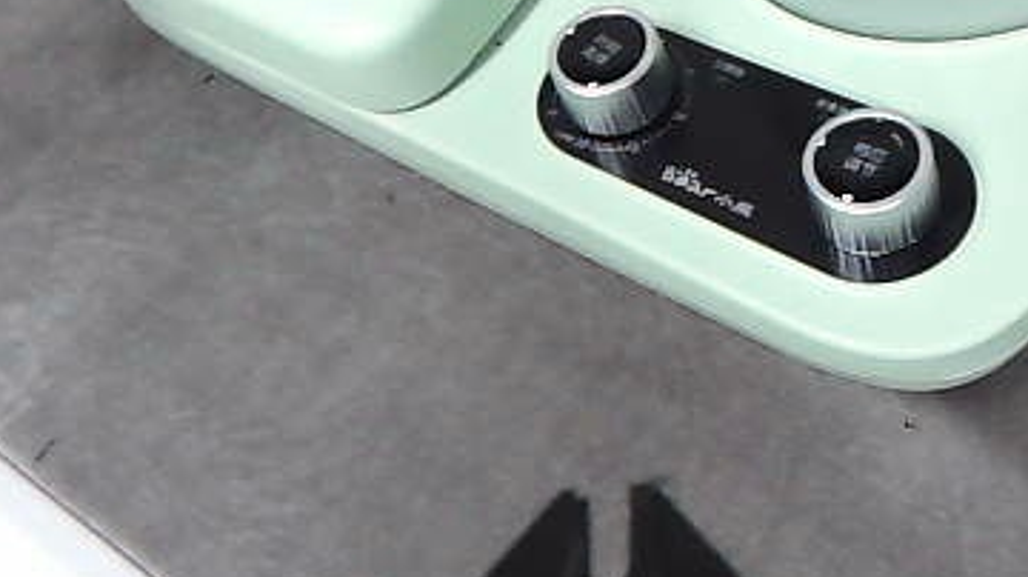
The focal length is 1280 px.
What's the knob seen at (609,64)'s width, in centimetres? Just the number. 3.1
